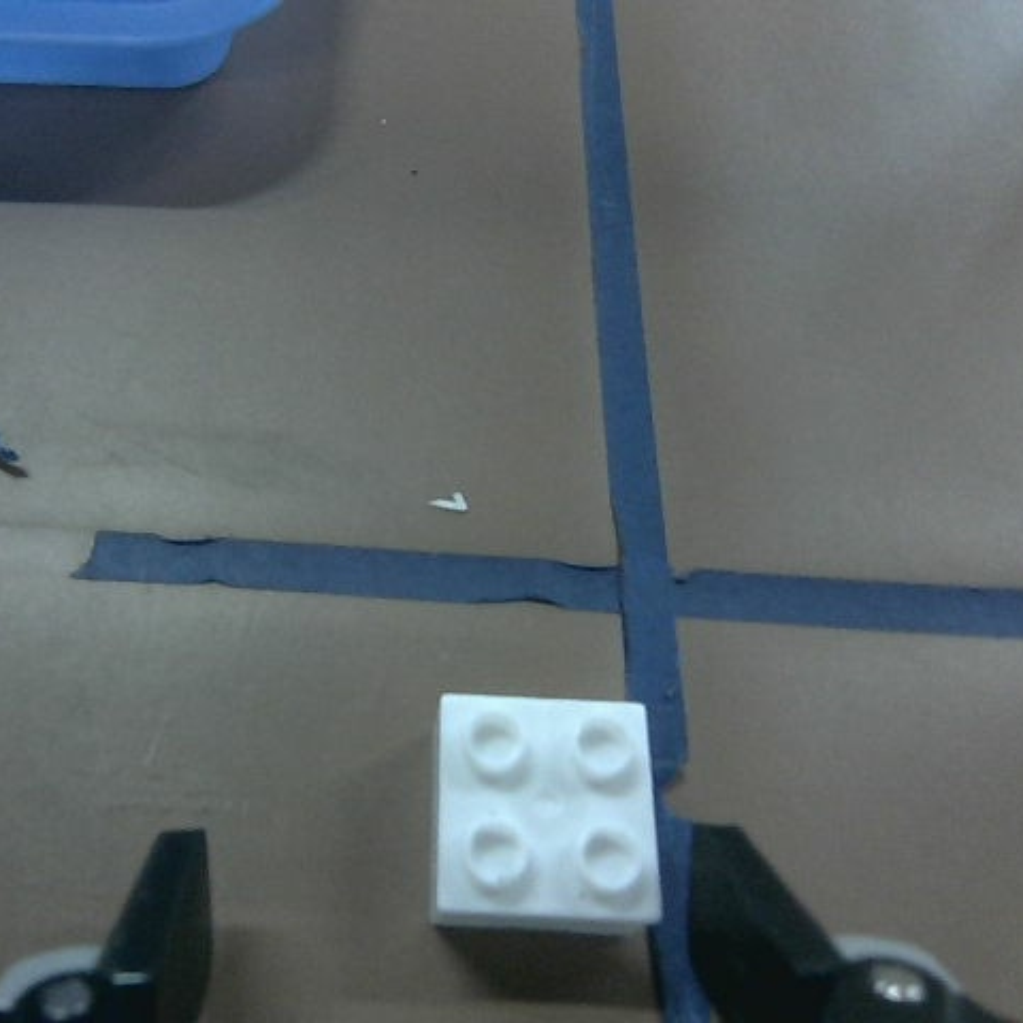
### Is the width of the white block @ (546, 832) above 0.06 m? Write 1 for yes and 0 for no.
0

